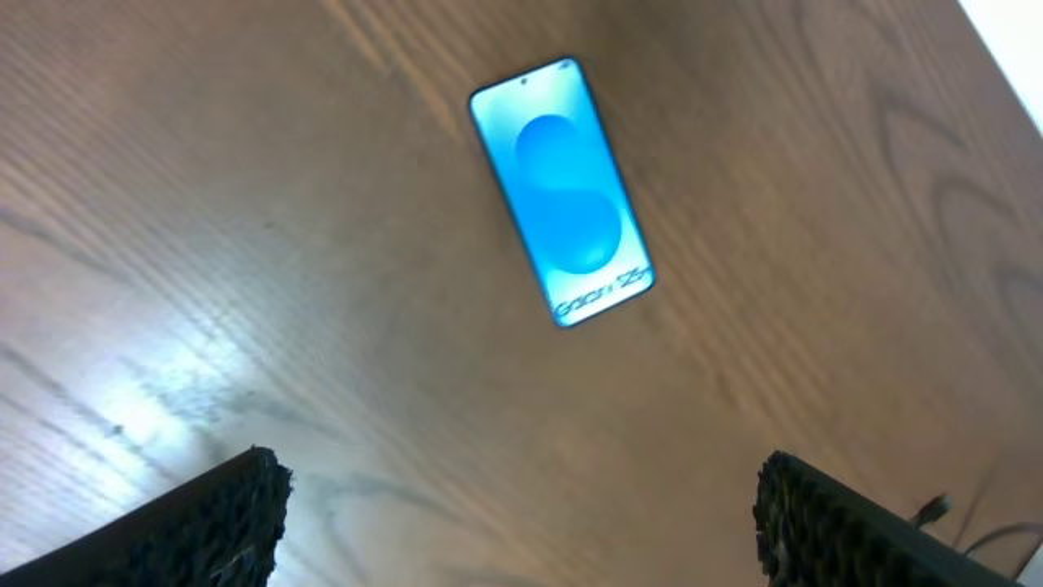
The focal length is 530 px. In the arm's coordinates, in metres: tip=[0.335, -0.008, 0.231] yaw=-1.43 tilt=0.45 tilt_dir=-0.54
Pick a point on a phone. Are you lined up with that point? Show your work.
Phone: at (533, 111)
Going straight down, the gripper lands at: (409, 305)
Offset right in the image: about 0.074 m
Offset up in the image: about 0.119 m
Image right, in the arm's axes = (cos(yaw), sin(yaw)) = (cos(-1.43), sin(-1.43)) = (0.140, -0.990)
Image up, in the arm's axes = (-sin(yaw), cos(yaw)) = (0.990, 0.140)
Move = offset right * image right + offset up * image up = 0.074 * (0.140, -0.990) + 0.119 * (0.990, 0.140) = (0.128, -0.057) m
Goal = tip + move = (0.335, -0.008) + (0.128, -0.057) = (0.463, -0.065) m
Distance to move = sqrt(0.128^2 + (-0.057)^2) = 0.140 m
Lined up (within 0.02 m)? 0.140 >= 0.02, so no
